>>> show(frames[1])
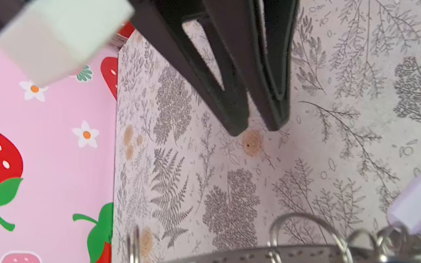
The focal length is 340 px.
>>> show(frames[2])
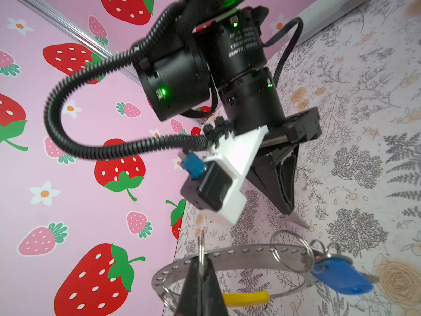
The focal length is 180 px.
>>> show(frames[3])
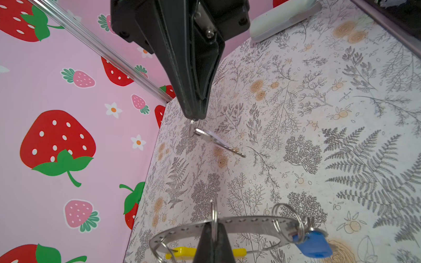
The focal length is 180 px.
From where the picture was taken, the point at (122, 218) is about 22.4 inches away.
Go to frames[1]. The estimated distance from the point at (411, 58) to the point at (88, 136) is 23.4 inches.
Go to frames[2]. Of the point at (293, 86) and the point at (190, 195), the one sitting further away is the point at (293, 86).
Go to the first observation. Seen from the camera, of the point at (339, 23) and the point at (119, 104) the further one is the point at (119, 104).
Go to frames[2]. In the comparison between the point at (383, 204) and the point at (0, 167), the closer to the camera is the point at (383, 204).
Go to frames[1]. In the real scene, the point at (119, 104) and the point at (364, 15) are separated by 21.3 inches, point to point.
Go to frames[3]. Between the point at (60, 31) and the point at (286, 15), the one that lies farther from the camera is the point at (60, 31).
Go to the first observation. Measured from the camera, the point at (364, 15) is 13.5 inches away.
